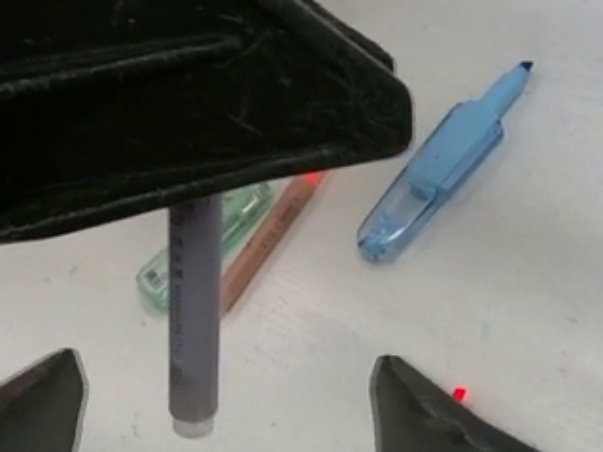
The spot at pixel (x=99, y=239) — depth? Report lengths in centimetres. 42.1
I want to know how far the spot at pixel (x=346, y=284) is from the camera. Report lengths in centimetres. 34.4
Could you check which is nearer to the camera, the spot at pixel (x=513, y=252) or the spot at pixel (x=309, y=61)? spot at pixel (x=309, y=61)
